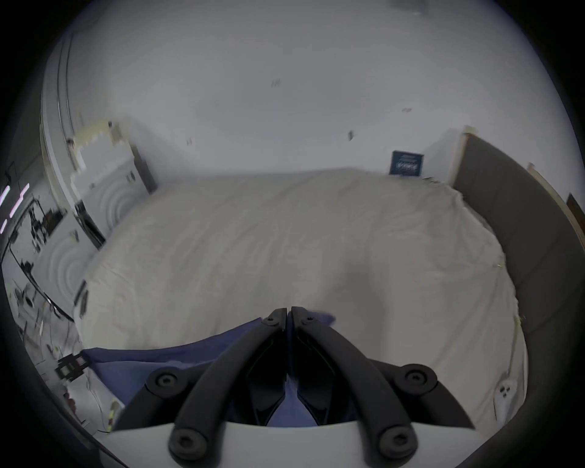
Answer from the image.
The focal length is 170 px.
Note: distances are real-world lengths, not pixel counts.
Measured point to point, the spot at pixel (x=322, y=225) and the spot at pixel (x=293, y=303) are 25.5 centimeters apart.
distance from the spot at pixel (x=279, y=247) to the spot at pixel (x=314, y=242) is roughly 9.9 centimeters
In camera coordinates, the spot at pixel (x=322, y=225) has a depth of 52.1 centimeters.
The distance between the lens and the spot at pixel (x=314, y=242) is 47.9 centimeters.
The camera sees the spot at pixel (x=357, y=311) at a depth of 32.2 centimeters.
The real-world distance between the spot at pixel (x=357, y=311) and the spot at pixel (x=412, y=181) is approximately 70.0 centimeters.
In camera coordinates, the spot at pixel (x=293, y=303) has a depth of 36.0 centimeters.
